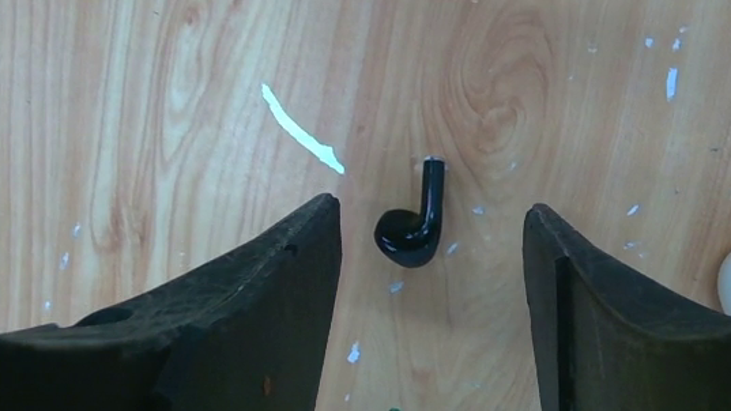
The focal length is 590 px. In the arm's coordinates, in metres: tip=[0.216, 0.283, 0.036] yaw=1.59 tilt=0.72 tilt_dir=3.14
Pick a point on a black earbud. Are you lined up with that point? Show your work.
Black earbud: at (409, 232)
Where the gripper would land if lowered straight down: (431, 194)
Gap right in the image: about -0.006 m
Gap up in the image: about -0.010 m
Image right, in the arm's axes = (cos(yaw), sin(yaw)) = (cos(1.59), sin(1.59)) = (-0.019, 1.000)
Image up, in the arm's axes = (-sin(yaw), cos(yaw)) = (-1.000, -0.019)
Move = gap right * image right + gap up * image up = -0.006 * (-0.019, 1.000) + (-0.010) * (-1.000, -0.019) = (0.010, -0.006) m
New position = tip + move = (0.216, 0.283) + (0.010, -0.006) = (0.226, 0.277) m
Distance to move = sqrt(0.010^2 + (-0.006)^2) = 0.012 m
Lined up (within 0.02 m)? 0.012 < 0.02, so yes
